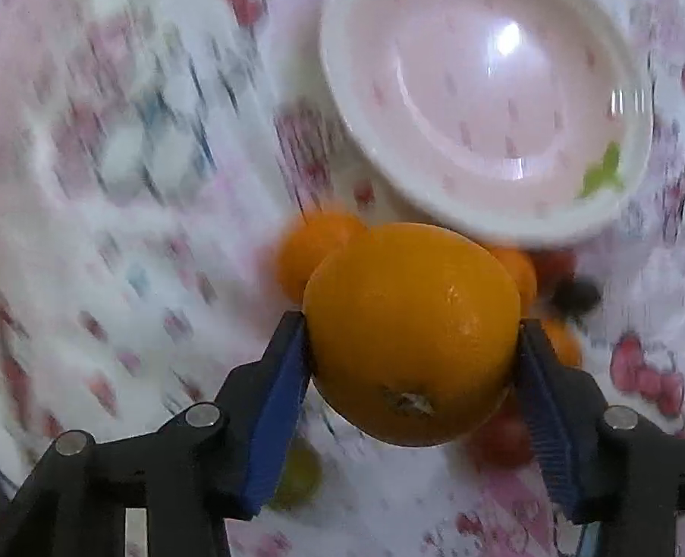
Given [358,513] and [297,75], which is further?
[297,75]

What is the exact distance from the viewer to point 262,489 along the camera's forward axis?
0.075m

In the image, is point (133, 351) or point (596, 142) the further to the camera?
point (596, 142)

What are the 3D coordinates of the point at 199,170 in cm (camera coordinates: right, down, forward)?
(-6.0, -4.3, 18.4)

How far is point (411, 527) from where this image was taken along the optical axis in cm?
18.5

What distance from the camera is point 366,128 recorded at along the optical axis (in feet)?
0.635

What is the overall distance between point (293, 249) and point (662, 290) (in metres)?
0.216

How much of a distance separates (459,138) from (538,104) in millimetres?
62

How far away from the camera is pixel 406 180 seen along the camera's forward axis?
0.192m

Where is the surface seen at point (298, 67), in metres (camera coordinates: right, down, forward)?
(-0.024, -0.101, 0.210)

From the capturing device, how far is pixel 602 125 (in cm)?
23.9

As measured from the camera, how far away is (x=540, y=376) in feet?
0.297

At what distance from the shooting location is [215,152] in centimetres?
18.7

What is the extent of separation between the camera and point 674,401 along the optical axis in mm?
210

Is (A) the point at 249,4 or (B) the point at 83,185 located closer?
(B) the point at 83,185

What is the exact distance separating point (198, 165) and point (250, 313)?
64 mm

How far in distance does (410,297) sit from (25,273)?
17.2 centimetres
